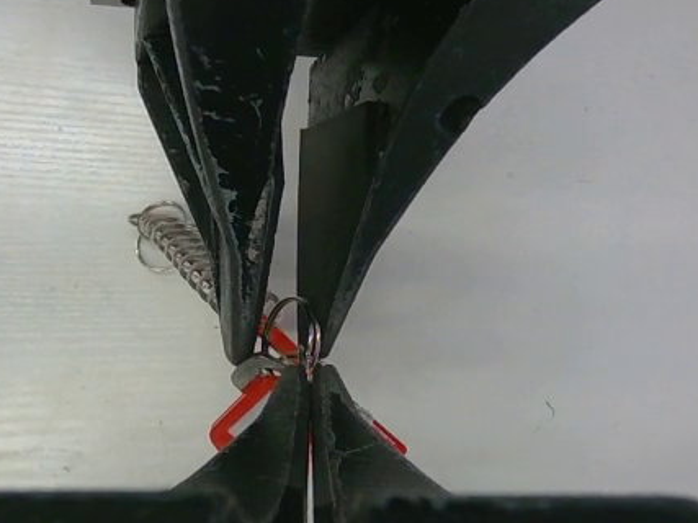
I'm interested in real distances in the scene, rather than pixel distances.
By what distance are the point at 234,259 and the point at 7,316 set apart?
0.614 ft

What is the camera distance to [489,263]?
0.330m

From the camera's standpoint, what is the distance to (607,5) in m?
0.356

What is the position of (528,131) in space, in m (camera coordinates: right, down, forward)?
(0.093, -0.067, 0.340)

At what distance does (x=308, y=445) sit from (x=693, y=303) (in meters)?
0.331

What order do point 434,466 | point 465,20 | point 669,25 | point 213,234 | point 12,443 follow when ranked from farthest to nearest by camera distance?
point 669,25, point 434,466, point 12,443, point 213,234, point 465,20

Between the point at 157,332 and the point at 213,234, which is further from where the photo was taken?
the point at 157,332

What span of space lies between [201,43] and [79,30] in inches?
9.00

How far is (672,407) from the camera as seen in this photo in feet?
1.170

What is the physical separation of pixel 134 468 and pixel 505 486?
18.6 cm

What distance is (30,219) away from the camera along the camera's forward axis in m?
0.274

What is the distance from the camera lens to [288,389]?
121 mm

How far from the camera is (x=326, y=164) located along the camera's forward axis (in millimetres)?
147

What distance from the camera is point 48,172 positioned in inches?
10.90

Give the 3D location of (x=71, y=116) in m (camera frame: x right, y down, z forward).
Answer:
(-0.123, -0.064, 0.280)

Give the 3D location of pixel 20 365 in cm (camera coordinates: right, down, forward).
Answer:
(-14.4, 4.5, 27.0)

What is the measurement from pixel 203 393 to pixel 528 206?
190mm

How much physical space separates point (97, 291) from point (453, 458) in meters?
0.191

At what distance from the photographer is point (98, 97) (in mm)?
284

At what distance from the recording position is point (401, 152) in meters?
0.122

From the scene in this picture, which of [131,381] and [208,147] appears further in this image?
[131,381]

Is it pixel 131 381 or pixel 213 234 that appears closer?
pixel 213 234

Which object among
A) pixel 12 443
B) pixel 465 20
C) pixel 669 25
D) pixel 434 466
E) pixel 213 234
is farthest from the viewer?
pixel 669 25
